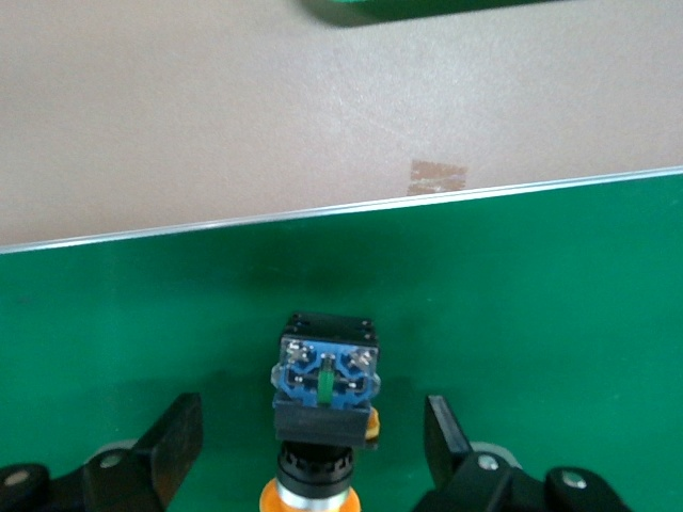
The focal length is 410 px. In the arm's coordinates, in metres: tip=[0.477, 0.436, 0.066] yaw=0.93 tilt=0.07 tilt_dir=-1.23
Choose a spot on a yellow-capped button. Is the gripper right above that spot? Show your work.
Yellow-capped button: pixel (323, 384)
Spot straight below the gripper: (317, 408)
Error right in the image ≈ 0.006 m
Error up in the image ≈ 0.026 m
Image right, in the arm's axes = (cos(yaw), sin(yaw)) = (cos(0.93), sin(0.93)) = (0.598, 0.802)
Image up, in the arm's axes = (-sin(yaw), cos(yaw)) = (-0.802, 0.598)
Move = error right × image right + error up × image up = 0.006 × (0.598, 0.802) + 0.026 × (-0.802, 0.598) = (-0.017, 0.020) m
Goal = tip + move = (0.477, 0.436) + (-0.017, 0.020) = (0.460, 0.456) m
Length of the move = √((-0.017)² + 0.020²) = 0.026 m
Lined up (within 0.02 m)? 0.026 ≥ 0.02, so no
